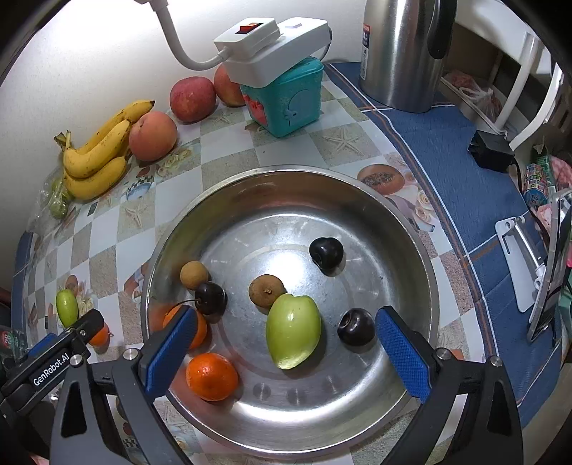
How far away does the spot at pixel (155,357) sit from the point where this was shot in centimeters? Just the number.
6.5
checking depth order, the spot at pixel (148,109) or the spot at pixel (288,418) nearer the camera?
spot at pixel (288,418)
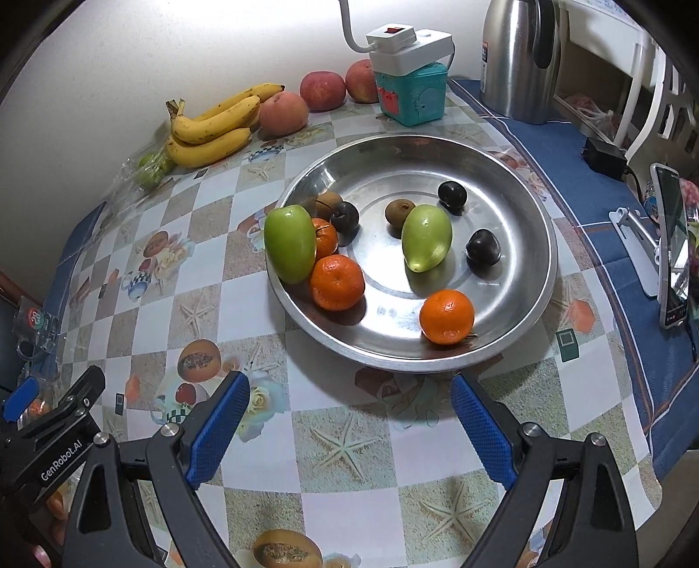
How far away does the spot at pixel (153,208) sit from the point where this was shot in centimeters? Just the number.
34.0
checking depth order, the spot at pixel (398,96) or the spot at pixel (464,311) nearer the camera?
spot at pixel (464,311)
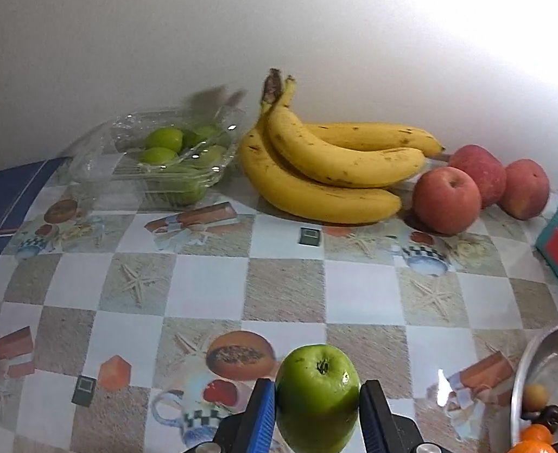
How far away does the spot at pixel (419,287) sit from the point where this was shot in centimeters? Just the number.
27.8
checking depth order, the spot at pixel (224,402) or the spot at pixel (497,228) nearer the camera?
spot at pixel (224,402)
